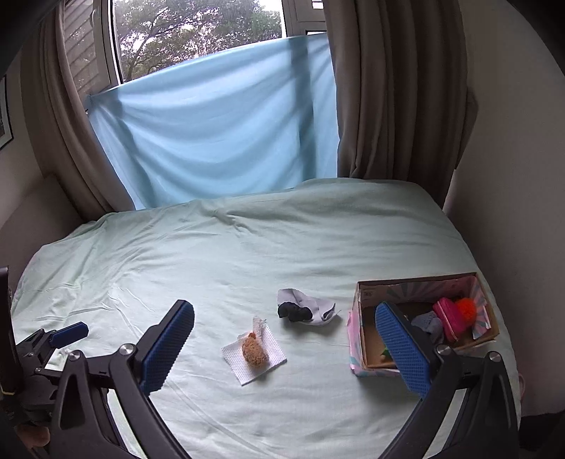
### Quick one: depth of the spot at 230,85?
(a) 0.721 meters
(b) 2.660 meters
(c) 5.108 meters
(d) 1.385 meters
a

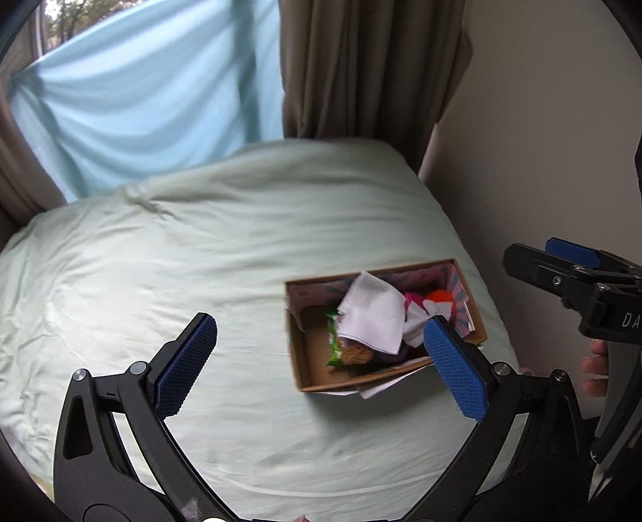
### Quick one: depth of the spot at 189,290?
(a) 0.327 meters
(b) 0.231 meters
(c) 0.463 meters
c

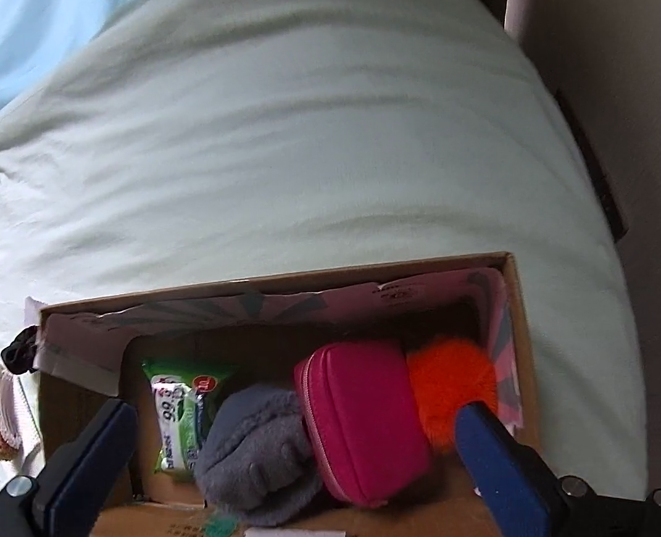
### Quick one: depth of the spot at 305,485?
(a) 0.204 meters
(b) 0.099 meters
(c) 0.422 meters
a

